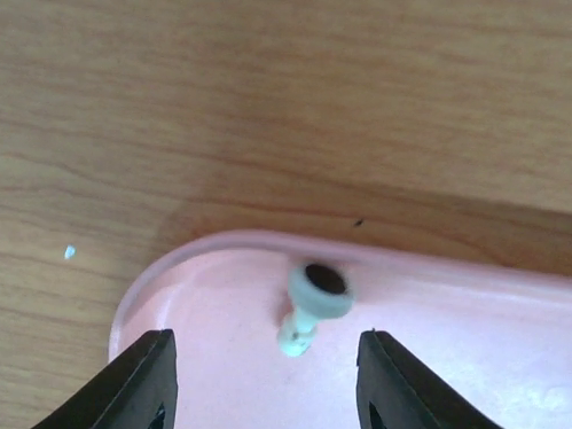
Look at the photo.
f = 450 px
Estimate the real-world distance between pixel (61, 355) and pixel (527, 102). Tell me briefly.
Straight-line distance, pixel (61, 355) to pixel (527, 102): 5.3 inches.
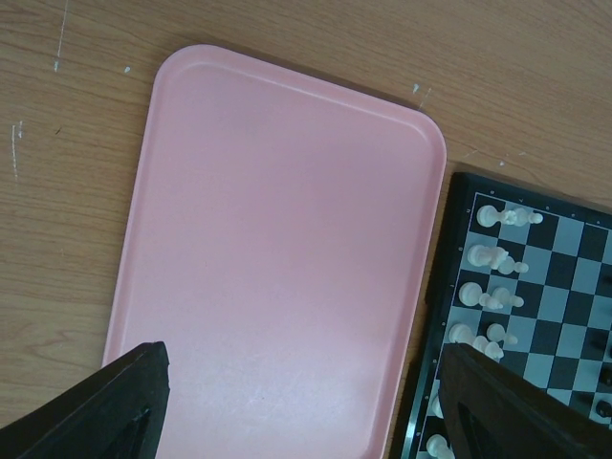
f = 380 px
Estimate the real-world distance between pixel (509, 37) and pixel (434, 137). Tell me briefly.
Straight-line distance, pixel (509, 37) to pixel (434, 137): 4.7 inches.
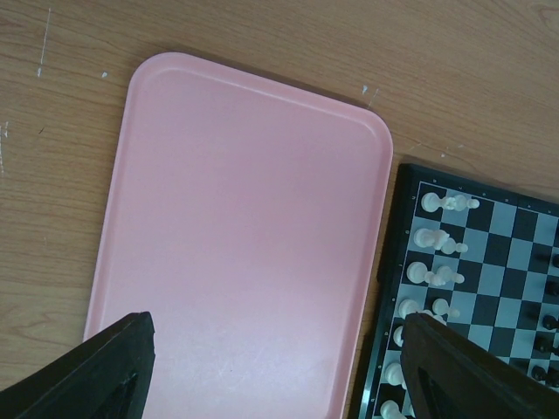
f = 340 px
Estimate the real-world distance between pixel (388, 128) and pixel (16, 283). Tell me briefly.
Straight-line distance, pixel (388, 128) to pixel (16, 283): 12.3 inches.
